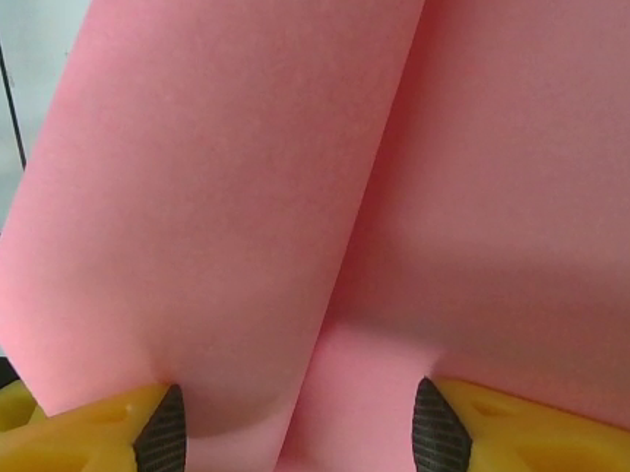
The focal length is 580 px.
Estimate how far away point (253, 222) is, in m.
0.088
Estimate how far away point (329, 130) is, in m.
0.083
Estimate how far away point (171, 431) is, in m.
0.090
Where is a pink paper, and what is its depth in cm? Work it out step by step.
Position in the image: (170, 250)
Edge pixels: (54, 103), (357, 203)
Apparent size = √((357 − 54)² + (203 − 103)²) = 319 px
Physical size ≈ 4.8 cm
Depth = focal length × physical size / apparent size = 580 × 4.8 / 319 = 8.7 cm
